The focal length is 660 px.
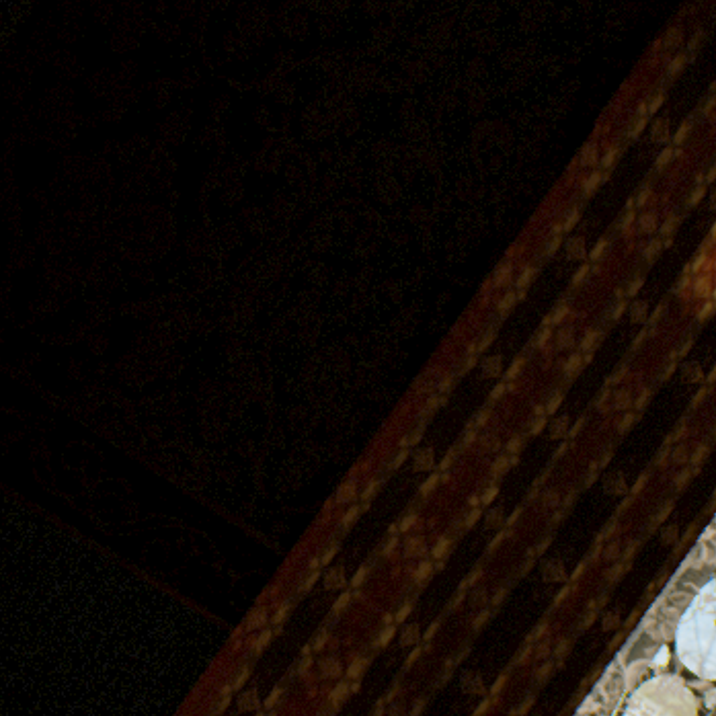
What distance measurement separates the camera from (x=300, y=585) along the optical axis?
1126mm

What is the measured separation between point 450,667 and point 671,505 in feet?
1.82

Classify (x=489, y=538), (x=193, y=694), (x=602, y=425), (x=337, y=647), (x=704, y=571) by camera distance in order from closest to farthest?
1. (x=193, y=694)
2. (x=337, y=647)
3. (x=489, y=538)
4. (x=602, y=425)
5. (x=704, y=571)

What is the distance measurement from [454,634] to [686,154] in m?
1.01

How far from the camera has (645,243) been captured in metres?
1.36

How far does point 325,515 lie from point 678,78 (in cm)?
103

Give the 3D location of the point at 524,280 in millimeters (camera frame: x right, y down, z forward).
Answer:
(287, -131, 1268)

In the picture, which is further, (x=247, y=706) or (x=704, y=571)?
(x=704, y=571)

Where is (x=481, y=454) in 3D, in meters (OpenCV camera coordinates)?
(0.22, 0.19, 1.26)

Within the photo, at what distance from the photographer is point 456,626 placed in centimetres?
127

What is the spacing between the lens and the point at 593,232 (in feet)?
4.32

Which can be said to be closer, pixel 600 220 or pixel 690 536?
pixel 600 220

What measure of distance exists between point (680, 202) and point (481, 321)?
0.47m

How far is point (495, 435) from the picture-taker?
1266 mm

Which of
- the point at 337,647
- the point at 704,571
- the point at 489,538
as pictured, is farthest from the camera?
the point at 704,571

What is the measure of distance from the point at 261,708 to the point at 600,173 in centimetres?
115

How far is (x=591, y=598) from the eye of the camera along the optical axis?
1359 millimetres

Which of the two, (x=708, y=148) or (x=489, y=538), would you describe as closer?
(x=489, y=538)

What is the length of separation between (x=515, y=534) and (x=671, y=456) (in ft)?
1.19

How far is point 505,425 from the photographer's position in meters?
1.27

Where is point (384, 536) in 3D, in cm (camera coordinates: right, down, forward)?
(4, 33, 119)

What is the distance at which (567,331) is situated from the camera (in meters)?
1.31

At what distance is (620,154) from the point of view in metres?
1.33
